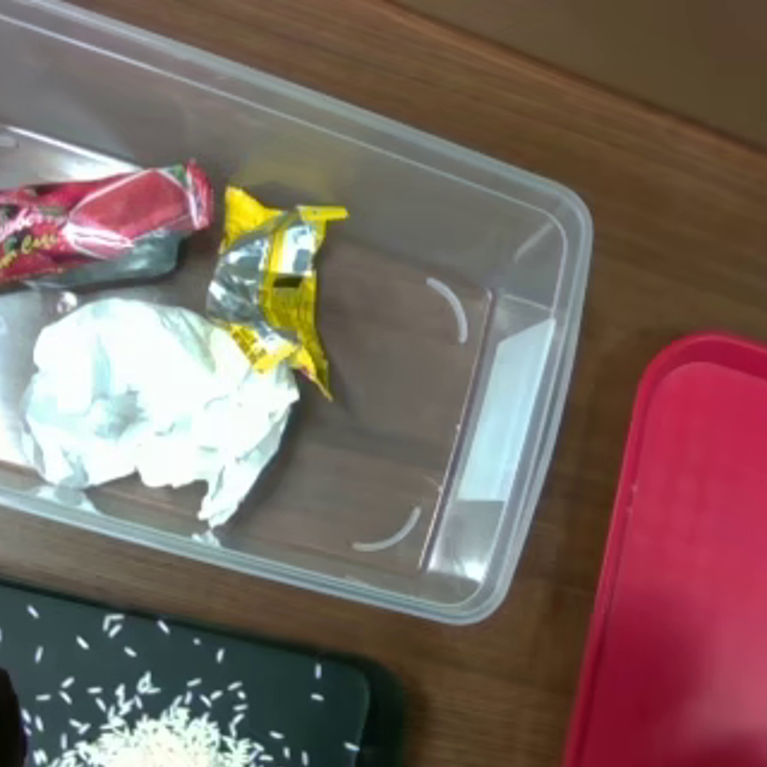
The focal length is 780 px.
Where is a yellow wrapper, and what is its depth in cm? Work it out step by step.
Position in the image: (262, 303)
Endpoints: (267, 369), (281, 211)
Size in pixels = √((281 - 267)² + (369 - 211)²) = 159 px
Actual size ≈ 6.9 cm
Depth = focal length · actual size / size in pixels = 780 · 6.9 / 159 = 33.8 cm
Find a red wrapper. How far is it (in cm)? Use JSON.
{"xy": [32, 231], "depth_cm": 34.8}
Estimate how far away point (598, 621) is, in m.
0.402
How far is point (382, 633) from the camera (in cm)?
38.4
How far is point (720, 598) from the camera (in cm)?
41.8
